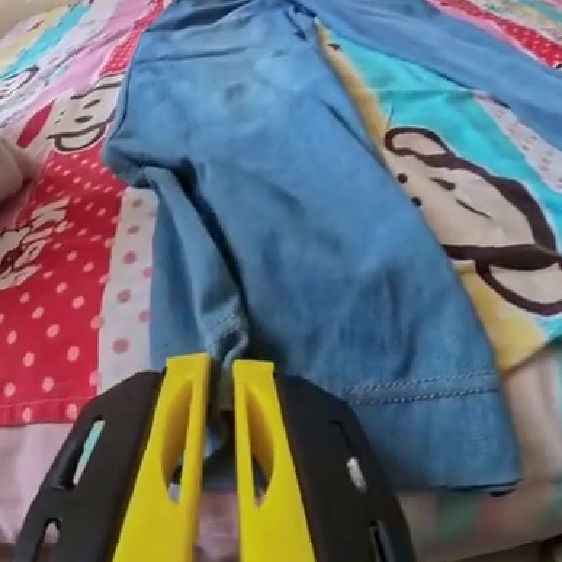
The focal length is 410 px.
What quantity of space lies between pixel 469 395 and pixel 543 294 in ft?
0.314

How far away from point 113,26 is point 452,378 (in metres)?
1.060

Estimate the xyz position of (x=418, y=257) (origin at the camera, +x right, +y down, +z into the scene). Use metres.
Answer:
(0.076, -0.014, 0.223)

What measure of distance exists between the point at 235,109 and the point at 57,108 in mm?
305

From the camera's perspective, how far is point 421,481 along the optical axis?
0.169 meters

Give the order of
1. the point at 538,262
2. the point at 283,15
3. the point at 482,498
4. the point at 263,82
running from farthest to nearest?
the point at 283,15 > the point at 263,82 > the point at 538,262 > the point at 482,498

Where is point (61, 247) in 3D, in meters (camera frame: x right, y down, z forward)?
(-0.160, -0.030, 0.278)

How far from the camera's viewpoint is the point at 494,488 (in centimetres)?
16.9

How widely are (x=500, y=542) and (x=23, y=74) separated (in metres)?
1.064

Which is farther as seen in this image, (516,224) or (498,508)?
(516,224)

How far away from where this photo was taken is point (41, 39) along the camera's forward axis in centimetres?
97.3

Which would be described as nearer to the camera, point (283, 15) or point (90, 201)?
point (90, 201)

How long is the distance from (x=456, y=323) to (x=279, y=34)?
532 millimetres

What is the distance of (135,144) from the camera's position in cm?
35.2

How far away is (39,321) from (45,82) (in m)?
0.648

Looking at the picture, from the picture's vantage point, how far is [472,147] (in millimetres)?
352

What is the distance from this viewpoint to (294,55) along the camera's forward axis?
0.487 m

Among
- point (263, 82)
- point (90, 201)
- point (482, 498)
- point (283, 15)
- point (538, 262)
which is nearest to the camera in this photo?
point (482, 498)

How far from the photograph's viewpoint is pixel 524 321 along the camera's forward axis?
21.5cm

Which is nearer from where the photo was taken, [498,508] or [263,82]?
[498,508]

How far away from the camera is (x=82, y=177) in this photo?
367 mm

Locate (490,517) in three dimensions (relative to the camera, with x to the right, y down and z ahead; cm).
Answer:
(12.2, 12.3, 18.9)

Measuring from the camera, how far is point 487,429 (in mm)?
174
